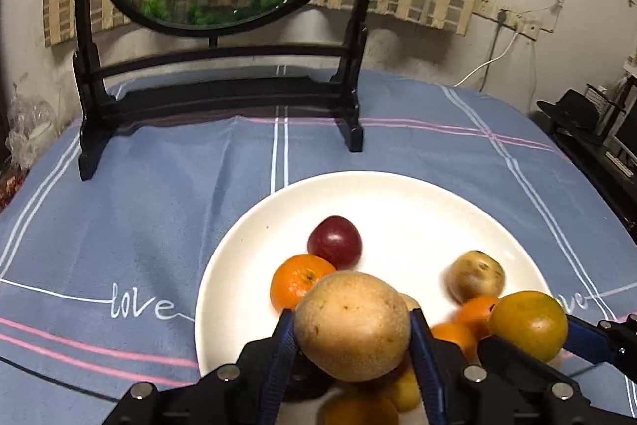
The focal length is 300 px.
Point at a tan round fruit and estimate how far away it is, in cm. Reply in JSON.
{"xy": [351, 324], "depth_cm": 10.0}
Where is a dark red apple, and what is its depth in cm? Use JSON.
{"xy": [335, 239], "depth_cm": 20.1}
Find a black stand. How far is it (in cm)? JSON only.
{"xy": [335, 99], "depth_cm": 36.4}
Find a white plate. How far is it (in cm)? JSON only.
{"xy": [415, 226], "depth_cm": 26.0}
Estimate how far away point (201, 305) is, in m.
0.159
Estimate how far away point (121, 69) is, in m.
0.243
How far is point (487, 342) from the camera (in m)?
0.123
